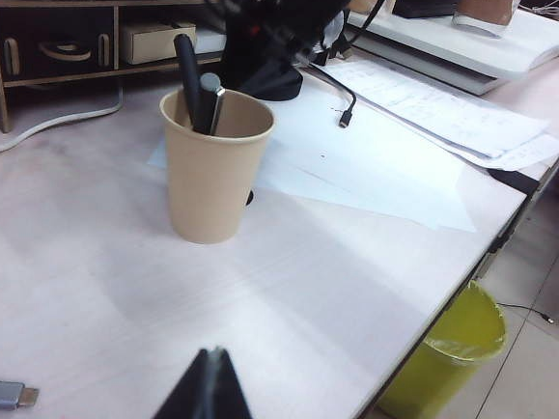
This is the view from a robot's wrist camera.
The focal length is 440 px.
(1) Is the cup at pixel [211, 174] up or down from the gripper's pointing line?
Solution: Down.
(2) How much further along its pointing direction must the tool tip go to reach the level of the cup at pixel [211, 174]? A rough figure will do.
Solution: Approx. 7 inches.
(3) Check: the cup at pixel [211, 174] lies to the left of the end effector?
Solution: Yes.
